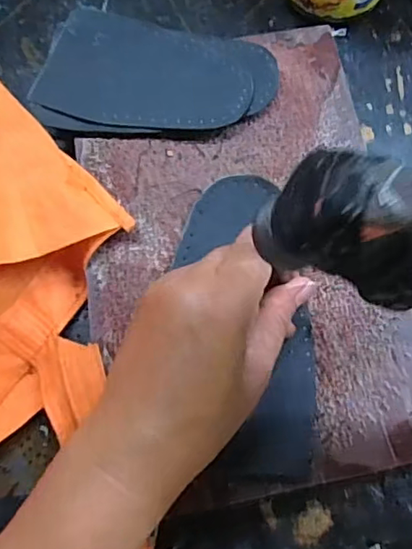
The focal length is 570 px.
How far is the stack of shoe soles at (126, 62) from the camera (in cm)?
37.6
